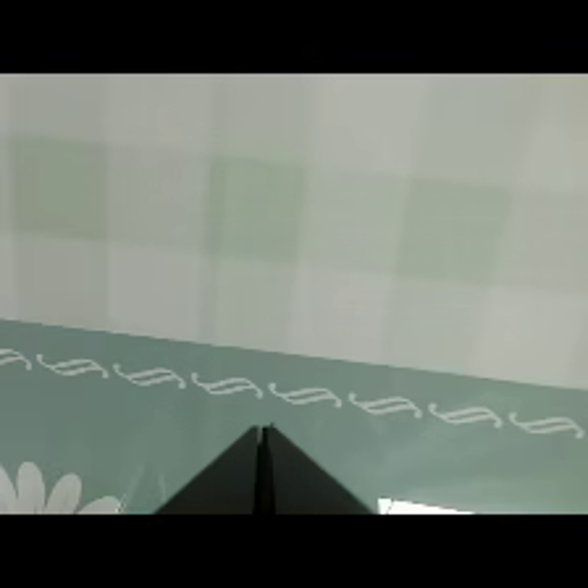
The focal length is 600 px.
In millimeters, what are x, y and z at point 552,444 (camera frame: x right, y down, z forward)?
(142, 56, 288)

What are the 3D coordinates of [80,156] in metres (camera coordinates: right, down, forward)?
(-0.073, -0.072, 0.252)

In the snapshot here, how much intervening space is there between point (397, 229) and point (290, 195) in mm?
48

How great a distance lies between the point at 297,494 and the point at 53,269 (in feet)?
0.582

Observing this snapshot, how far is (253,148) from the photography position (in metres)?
0.246

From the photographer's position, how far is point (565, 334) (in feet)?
0.872

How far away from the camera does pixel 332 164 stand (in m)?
0.246

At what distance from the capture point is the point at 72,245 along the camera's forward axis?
0.267 m

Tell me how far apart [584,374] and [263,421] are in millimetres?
147

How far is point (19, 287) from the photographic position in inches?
10.84

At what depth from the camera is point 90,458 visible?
30.5 centimetres

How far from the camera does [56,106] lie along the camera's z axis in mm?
246

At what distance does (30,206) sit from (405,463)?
8.33 inches

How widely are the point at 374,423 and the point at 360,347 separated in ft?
0.133

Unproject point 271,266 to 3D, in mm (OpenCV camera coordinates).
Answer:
(7, -26, 264)

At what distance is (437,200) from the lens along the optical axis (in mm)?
249

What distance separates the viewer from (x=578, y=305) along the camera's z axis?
261 millimetres

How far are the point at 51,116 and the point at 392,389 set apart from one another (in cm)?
19.1
